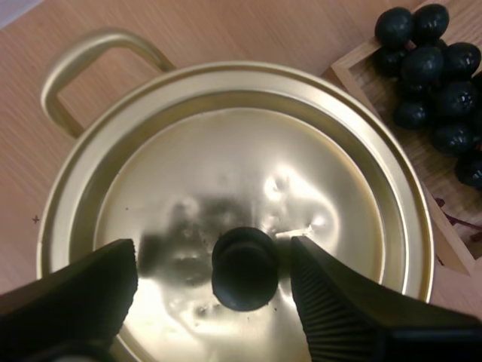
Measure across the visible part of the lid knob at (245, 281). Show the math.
Real size ~ 3.2 cm
Opposite edges: (245, 227), (245, 311)
Apparent size = 311 - 227 = 84 px
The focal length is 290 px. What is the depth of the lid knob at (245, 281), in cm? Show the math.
Depth = focal length * real size / apparent size = 290 * 3.2 / 84 = 11.0 cm
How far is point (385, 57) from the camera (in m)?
0.18
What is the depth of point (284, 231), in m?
0.13
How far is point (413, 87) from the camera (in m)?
0.17
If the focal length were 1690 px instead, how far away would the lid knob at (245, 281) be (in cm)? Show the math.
Depth = focal length * real size / apparent size = 1690 * 3.2 / 84 = 64.4 cm
